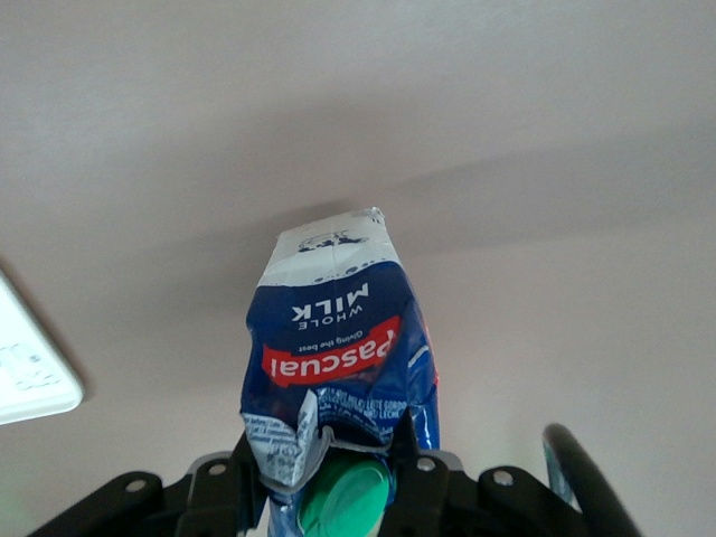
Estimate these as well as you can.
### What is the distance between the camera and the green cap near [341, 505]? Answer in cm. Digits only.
12.1

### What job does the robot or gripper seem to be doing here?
Gripping a package

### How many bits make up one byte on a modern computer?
Eight bits

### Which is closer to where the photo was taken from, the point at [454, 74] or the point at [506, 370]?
point at [454, 74]

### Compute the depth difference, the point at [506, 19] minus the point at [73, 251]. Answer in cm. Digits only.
-11.9

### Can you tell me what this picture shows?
A black gripper is around a crumpled blue and white Pascual whole milk package, which appears upside down against a plain pale background, with part of a white object at the left edge.

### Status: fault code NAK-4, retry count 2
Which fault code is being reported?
The fault code is NAK-4.

